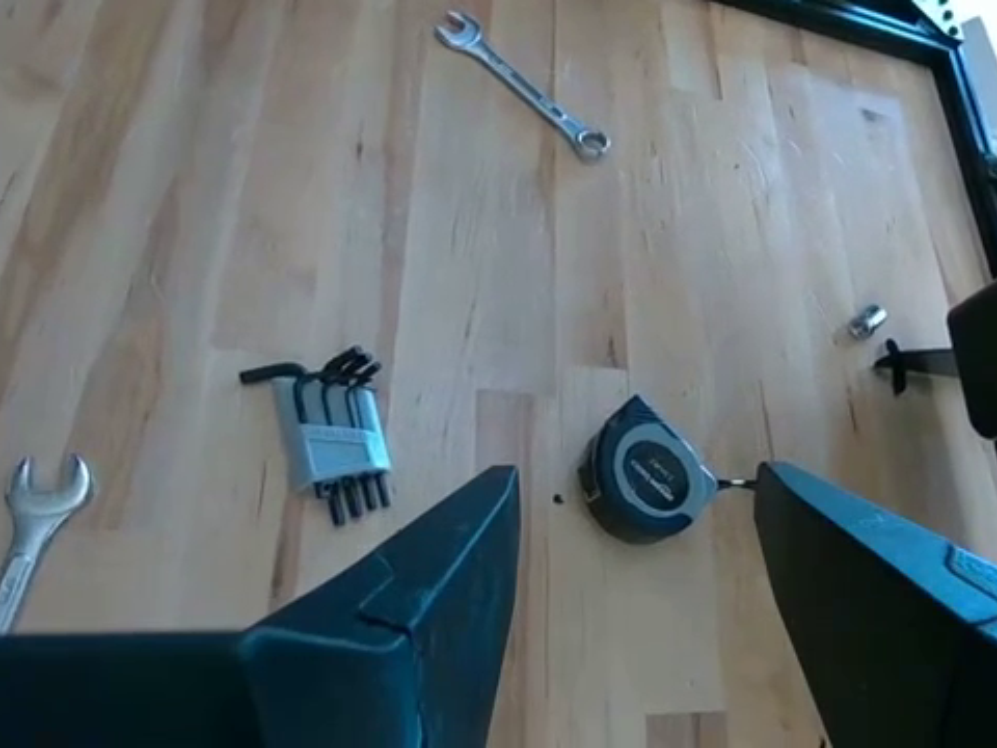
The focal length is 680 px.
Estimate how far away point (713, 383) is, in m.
0.405
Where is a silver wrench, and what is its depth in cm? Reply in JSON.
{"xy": [464, 34], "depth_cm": 44.5}
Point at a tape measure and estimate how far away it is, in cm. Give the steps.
Location: (647, 481)
Edges: (592, 439), (694, 518)
Apparent span = √((694 − 592)² + (518 − 439)²) = 129 px
True span ≈ 6.4 cm
Depth = focal length × true span / apparent span = 680 × 6.4 / 129 = 33.7 cm
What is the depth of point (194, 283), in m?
0.329
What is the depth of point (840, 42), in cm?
58.3
